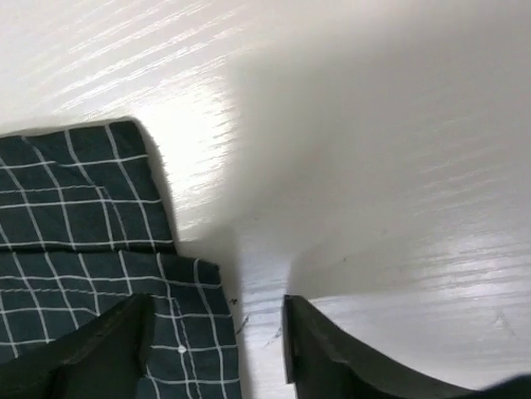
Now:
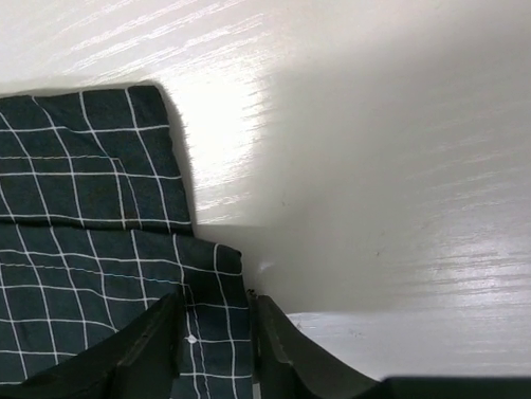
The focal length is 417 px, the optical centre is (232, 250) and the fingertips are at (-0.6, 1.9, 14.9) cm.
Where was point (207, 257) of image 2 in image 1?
[188, 272]
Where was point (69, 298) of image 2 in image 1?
[65, 318]
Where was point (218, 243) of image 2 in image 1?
[198, 259]
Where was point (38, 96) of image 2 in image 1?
[28, 136]
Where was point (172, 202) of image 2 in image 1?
[155, 223]
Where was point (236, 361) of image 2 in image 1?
[224, 366]
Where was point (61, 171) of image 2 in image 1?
[52, 202]
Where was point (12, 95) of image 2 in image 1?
[4, 136]
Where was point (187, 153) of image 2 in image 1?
[166, 180]
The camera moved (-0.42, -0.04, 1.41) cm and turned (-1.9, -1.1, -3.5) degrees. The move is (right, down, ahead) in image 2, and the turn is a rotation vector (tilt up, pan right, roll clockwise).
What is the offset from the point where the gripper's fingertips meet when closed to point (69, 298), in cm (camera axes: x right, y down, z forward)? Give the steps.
Match in image 1: (65, 318)
Lens distortion: small
With the camera's turn undone = (65, 318) rotated by (1.9, 1.1, 3.5) degrees = (72, 293)
Disparity in y = 293 - 298 = -5 px, too small to triangulate
Depth by eye ≈ 17.3 cm
Right of the camera = (x - centre x) * depth / focal length = (69 - 232) * 17.3 / 417 = -6.8 cm
Down from the camera = (y - centre y) * depth / focal length = (298 - 250) * 17.3 / 417 = 2.0 cm
Offset = (right, down, depth) - fingertips = (-6.8, 2.0, 17.3) - (-0.6, 1.9, 14.9) = (-6.2, 0.1, 2.4) cm
Between the fingers? no
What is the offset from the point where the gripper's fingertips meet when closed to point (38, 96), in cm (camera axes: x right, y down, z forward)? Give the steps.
Match in image 1: (28, 136)
Lens distortion: small
With the camera's turn undone = (28, 136) rotated by (1.9, 1.1, 3.5) degrees = (44, 110)
Disparity in y = 110 - 96 = 14 px
Pixels from centre = 110 - 250 = -140 px
Depth = (focal length * move down - pixels from centre * move ahead) / disparity = (417 * (-0.04) - (-140) * 1.41) / 14 = (-16.68 - (-197.4)) / 14 = 180.72 / 14 = 12.9 cm
Right of the camera = (x - centre x) * depth / focal length = (38 - 232) * 12.9 / 417 = -6.0 cm
Down from the camera = (y - centre y) * depth / focal length = (96 - 250) * 12.9 / 417 = -4.8 cm
Offset = (right, down, depth) - fingertips = (-6.0, -4.8, 12.9) - (-0.6, 1.9, 14.9) = (-5.4, -6.7, -2.0) cm
Between the fingers? no
